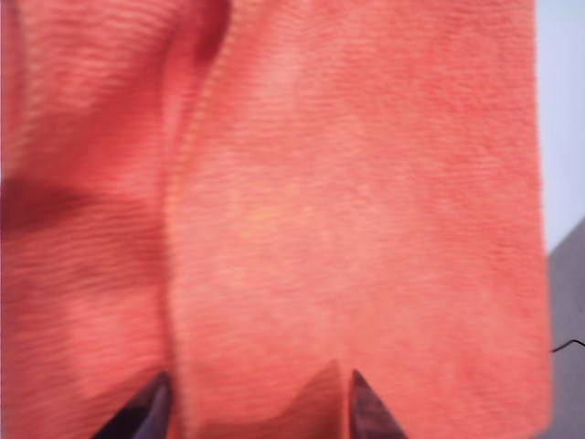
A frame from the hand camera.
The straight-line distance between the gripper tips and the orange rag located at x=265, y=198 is 48 millimeters.
